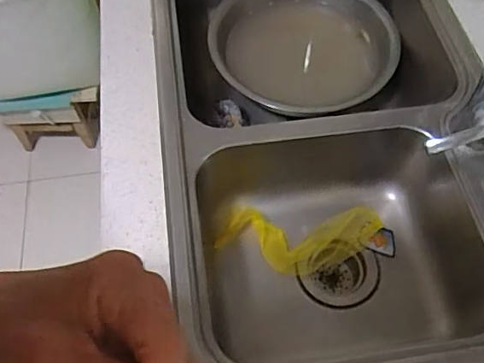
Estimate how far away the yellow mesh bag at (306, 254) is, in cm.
70.1
